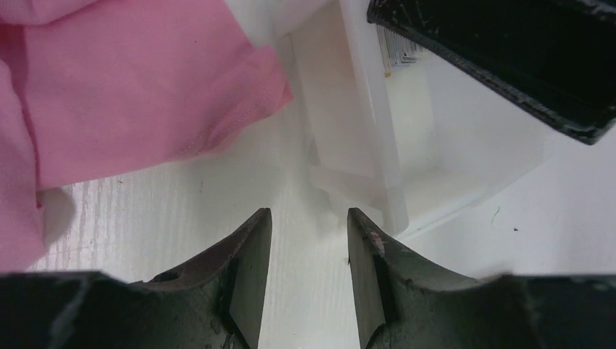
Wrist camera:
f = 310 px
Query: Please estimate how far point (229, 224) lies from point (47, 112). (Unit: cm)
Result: 9.9 cm
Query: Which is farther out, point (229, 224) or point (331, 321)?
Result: point (331, 321)
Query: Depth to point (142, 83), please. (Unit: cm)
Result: 15.2 cm
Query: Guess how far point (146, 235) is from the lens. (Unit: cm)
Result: 16.4 cm
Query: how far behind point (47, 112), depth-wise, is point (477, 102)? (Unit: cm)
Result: 12.1 cm
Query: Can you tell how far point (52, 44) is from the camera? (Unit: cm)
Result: 13.5 cm
